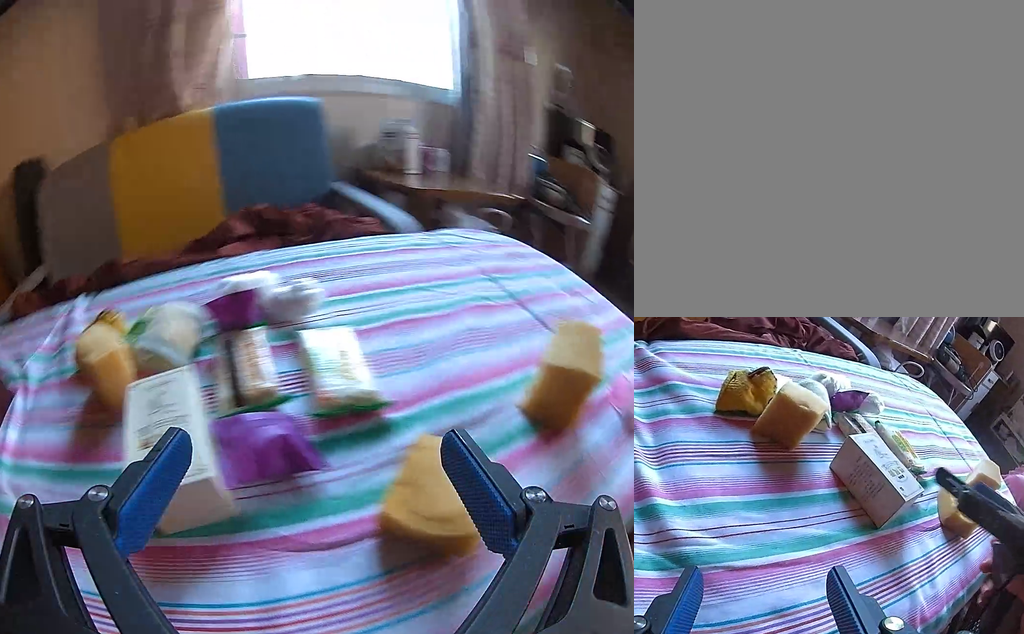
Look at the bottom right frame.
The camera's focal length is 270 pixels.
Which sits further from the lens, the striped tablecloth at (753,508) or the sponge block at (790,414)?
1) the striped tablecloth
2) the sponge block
2
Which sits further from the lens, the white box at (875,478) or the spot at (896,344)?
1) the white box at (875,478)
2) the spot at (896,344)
2
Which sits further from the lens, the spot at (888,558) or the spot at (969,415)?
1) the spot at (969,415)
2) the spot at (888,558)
1
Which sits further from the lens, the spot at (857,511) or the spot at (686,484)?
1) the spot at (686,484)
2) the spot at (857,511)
2
